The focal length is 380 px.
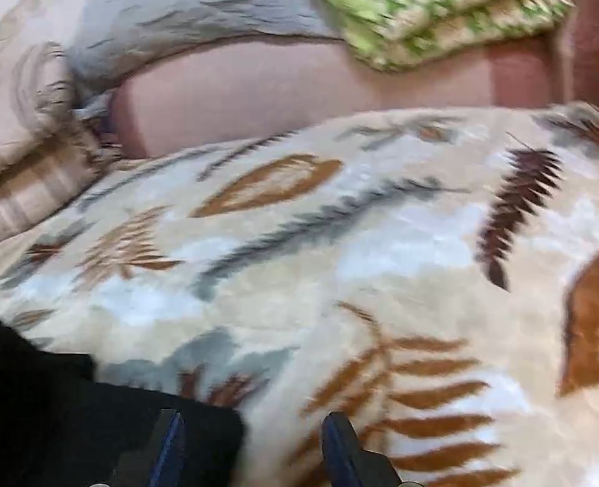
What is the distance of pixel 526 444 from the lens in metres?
0.138

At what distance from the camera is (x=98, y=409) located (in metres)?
0.168

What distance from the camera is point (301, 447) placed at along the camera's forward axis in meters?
0.154

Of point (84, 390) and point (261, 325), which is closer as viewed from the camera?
point (84, 390)

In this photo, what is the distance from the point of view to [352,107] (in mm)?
553

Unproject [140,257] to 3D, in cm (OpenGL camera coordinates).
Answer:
(-14.8, -1.0, -33.8)

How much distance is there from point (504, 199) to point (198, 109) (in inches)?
20.48

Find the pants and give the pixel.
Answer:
[35, 428]

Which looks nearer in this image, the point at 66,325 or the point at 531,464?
the point at 531,464

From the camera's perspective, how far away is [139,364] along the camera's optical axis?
0.237m

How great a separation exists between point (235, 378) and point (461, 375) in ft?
0.427

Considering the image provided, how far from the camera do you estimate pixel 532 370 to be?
0.169m

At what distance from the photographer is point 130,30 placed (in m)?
0.568

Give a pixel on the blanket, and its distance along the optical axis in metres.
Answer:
(426, 298), 0.204 metres

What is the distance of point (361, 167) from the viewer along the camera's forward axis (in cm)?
39.0

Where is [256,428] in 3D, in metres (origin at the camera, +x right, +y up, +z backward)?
(-0.021, -0.094, -0.178)

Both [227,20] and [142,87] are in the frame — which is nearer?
[227,20]

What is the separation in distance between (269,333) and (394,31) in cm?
40.1

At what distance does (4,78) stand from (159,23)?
28.2 cm
